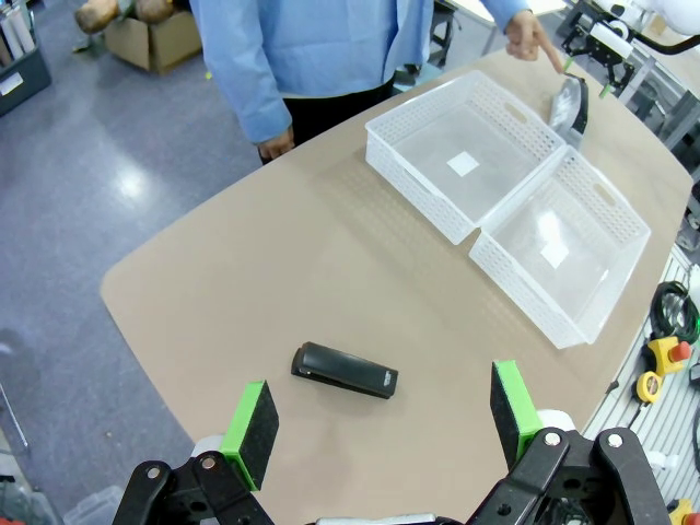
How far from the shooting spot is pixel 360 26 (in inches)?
23.14

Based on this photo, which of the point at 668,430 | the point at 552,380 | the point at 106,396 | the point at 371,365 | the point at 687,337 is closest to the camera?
the point at 371,365

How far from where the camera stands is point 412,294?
0.517m

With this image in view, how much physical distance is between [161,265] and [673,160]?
1.179 m

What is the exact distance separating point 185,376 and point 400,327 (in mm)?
272

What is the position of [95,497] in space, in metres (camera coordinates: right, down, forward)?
(-0.878, 0.780, 0.996)

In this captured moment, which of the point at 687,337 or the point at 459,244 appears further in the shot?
the point at 687,337

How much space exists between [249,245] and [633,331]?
62.3 centimetres

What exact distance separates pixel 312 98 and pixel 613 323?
0.685 m

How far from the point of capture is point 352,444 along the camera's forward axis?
42.6cm

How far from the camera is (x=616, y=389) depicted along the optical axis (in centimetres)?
64.1

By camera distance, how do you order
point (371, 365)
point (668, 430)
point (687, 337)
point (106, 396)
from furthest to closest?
point (106, 396)
point (687, 337)
point (668, 430)
point (371, 365)

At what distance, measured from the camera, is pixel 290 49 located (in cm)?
59.2

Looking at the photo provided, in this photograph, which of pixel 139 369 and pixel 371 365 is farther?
pixel 139 369

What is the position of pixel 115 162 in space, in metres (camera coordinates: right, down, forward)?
(-1.122, -0.509, 1.608)

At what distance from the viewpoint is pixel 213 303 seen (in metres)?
0.474

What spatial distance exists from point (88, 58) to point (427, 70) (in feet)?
7.155

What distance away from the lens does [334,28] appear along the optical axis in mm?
577

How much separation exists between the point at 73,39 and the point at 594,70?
396.7cm

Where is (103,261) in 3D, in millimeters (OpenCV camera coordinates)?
(-1010, -31, 1397)

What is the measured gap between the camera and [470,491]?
416mm

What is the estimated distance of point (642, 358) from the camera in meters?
0.684

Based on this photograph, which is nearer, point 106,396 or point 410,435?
point 410,435
